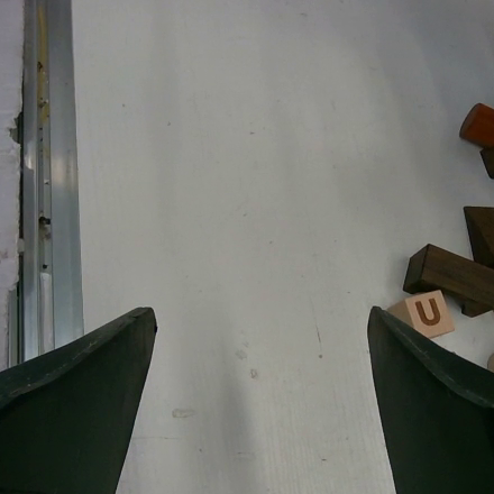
Question: How far from the camera would you say the dark brown block at column 437, row 267 is? Use a full sentence.
Answer: The dark brown block at column 437, row 267 lies at roughly 31.1 cm from the camera.

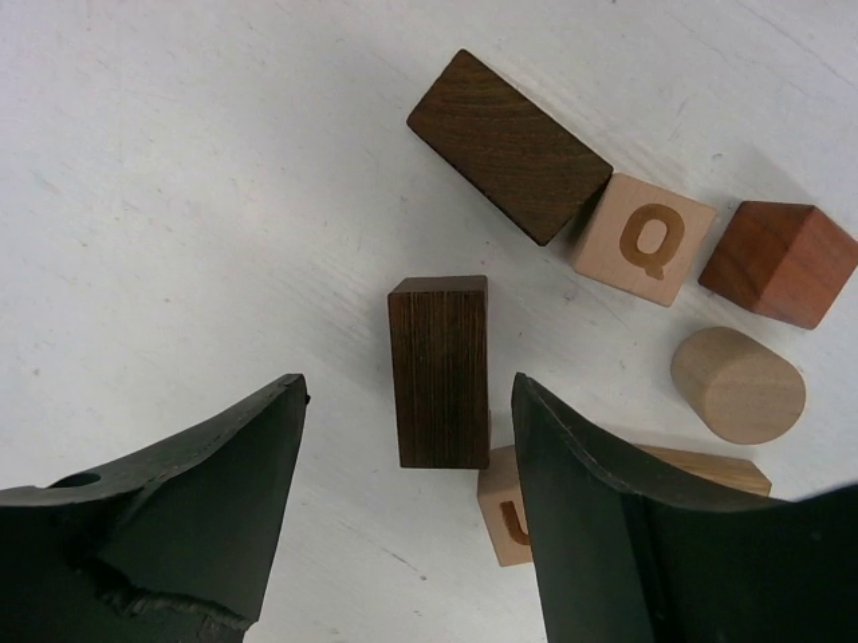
Question: How far from the camera would you say the dark brown block at column 534, row 170 is? Use a full sentence.
Answer: The dark brown block at column 534, row 170 lies at roughly 15.5 cm from the camera.

